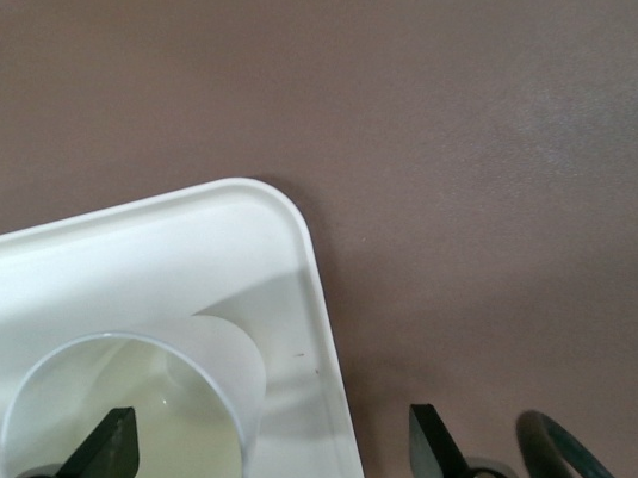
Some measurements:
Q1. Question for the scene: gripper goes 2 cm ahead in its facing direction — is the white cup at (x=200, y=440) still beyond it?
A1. yes

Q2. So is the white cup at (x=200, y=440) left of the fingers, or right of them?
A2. left

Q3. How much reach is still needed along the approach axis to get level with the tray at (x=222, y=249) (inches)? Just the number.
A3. 2

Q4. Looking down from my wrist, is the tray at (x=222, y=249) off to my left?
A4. yes

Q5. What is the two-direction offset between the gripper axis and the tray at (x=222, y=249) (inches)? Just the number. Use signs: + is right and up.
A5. -1, 2

